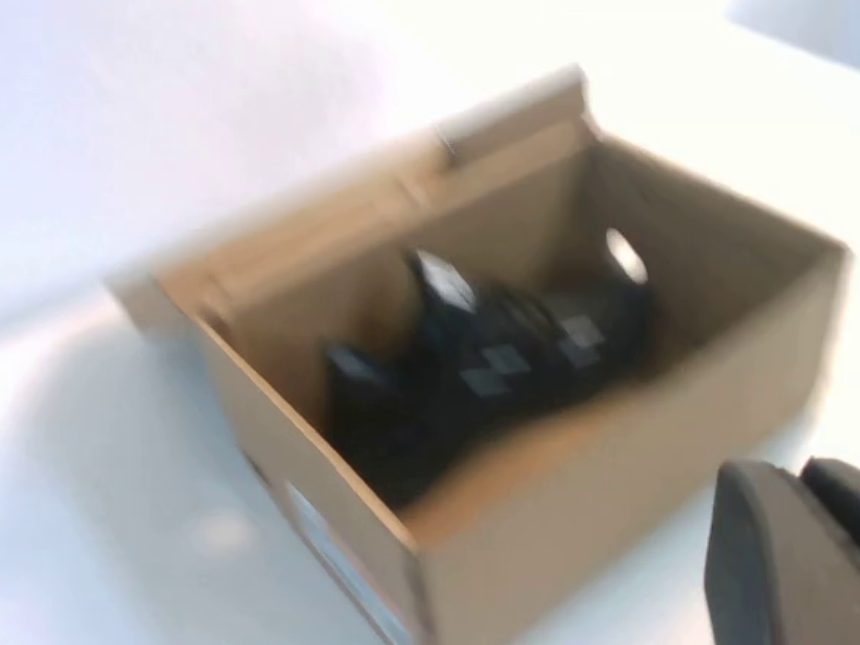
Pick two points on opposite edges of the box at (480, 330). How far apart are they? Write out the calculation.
True size ≈ 34.1 cm
Opposite edges: (274, 494), (682, 171)
Size in the image = sqrt((682 - 274)^2 + (494 - 171)^2) = 520 px
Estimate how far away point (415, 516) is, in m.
0.56
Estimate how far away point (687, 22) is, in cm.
102.3
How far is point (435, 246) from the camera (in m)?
0.61
